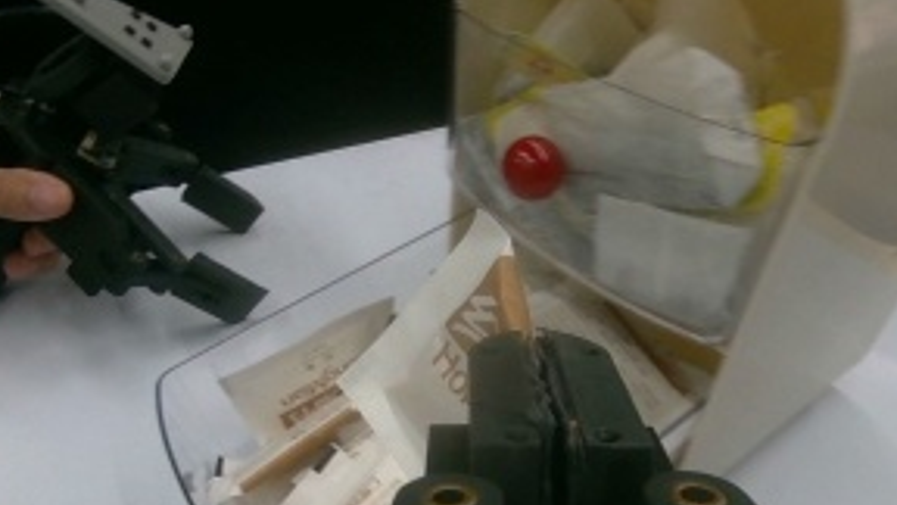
Input: What gripper opening do I need for the red knob @ (x=534, y=163)? Tell me briefly.
Output: 0.7 inches
Input: Identify the one closer to the camera: the red knob @ (x=534, y=163) or the drawer @ (x=175, y=400). Tell me briefly.
Output: The red knob is closest.
